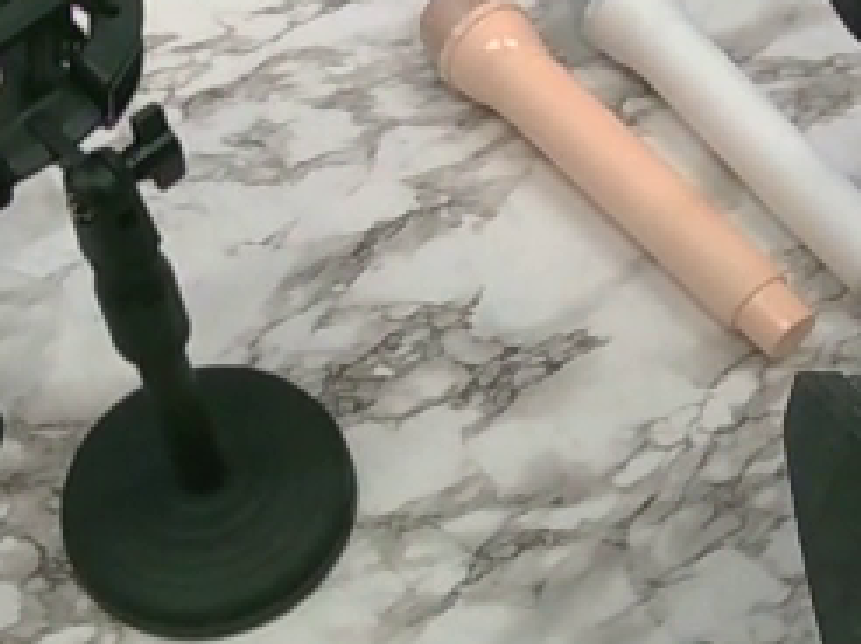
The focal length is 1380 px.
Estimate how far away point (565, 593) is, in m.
0.491
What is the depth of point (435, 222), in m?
0.604
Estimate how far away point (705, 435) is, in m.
0.532
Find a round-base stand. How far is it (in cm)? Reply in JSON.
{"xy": [187, 561], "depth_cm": 48.5}
